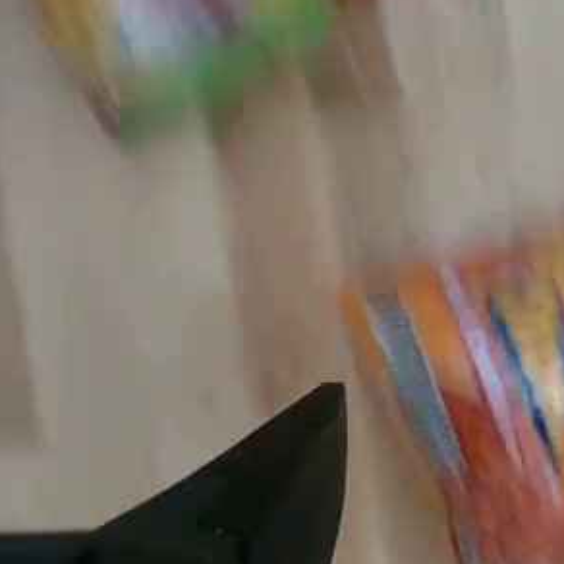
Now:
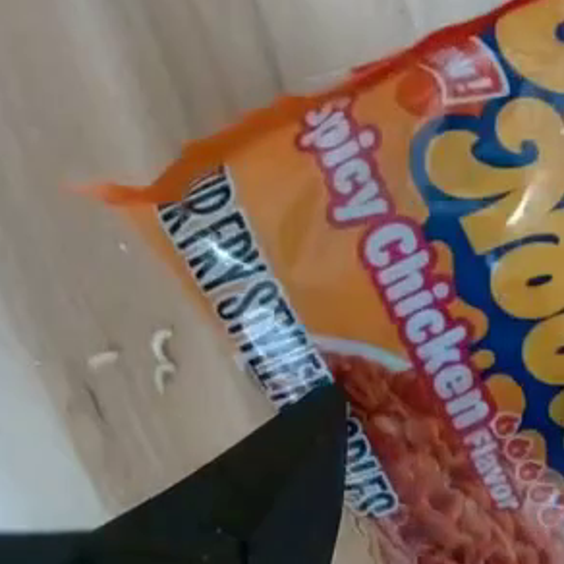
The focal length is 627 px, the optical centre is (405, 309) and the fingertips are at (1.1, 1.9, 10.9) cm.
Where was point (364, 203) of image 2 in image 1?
[466, 320]
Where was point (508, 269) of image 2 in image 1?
[531, 358]
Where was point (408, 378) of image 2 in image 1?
[479, 406]
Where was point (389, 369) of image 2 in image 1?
[471, 400]
